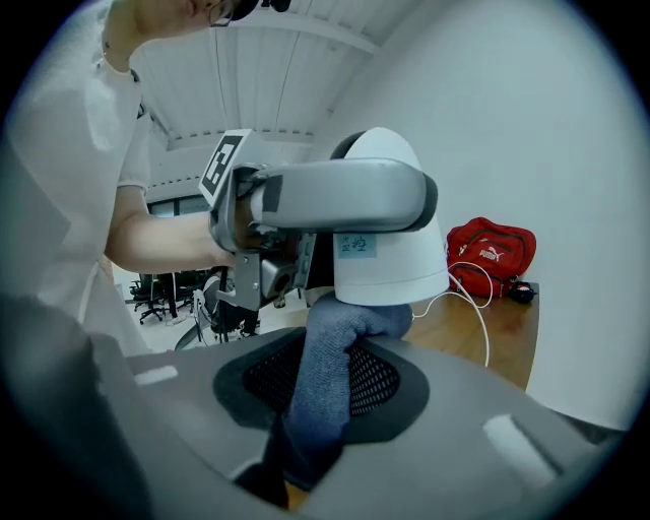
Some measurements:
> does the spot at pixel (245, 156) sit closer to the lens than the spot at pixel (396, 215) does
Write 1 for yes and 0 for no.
0
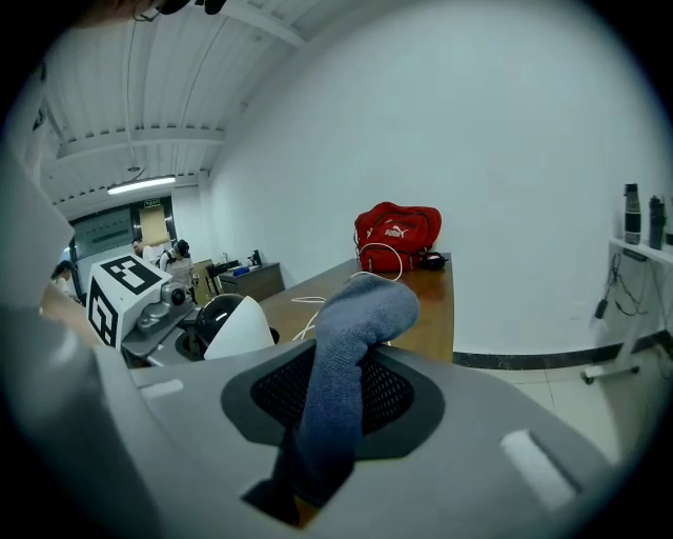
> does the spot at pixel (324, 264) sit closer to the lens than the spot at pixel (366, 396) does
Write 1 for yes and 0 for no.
0
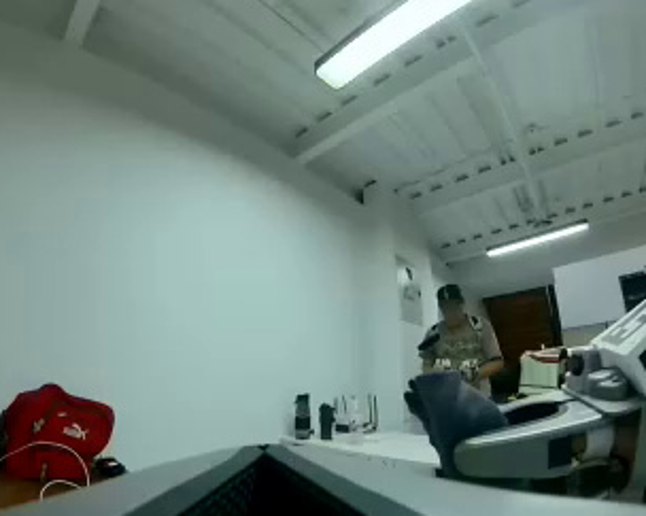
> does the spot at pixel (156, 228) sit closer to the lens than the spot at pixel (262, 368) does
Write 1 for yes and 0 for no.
1
